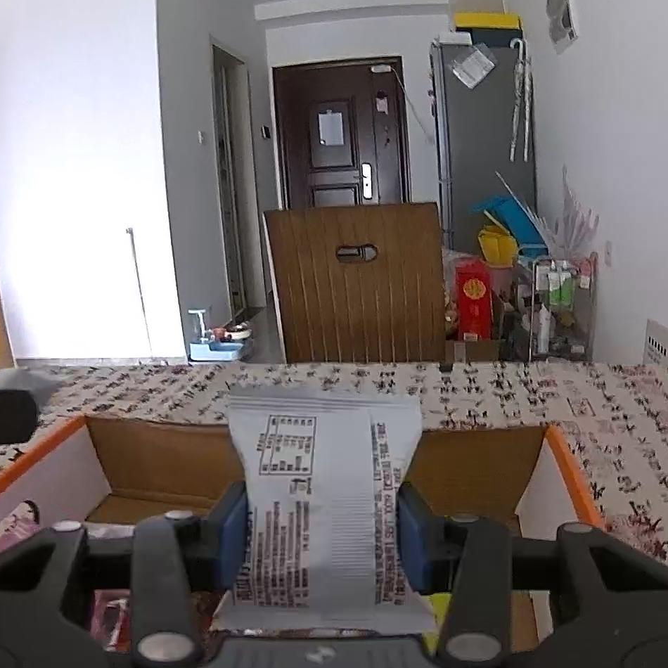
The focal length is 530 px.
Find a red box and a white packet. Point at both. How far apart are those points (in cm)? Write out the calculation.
Red box: at (474, 283), depth ≈ 180.1 cm
White packet: at (326, 460), depth ≈ 13.3 cm
Offset across the image ≈ 63.7 cm
Depth offset = 180.1 − 13.3 = 166.8 cm
Straight-line distance = √(offset across the image² + depth offset²) = √(63.7² + 166.8²) = 178.5 cm
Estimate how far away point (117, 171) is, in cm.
255.9
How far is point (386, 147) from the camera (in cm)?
433.2
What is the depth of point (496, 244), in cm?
244.2
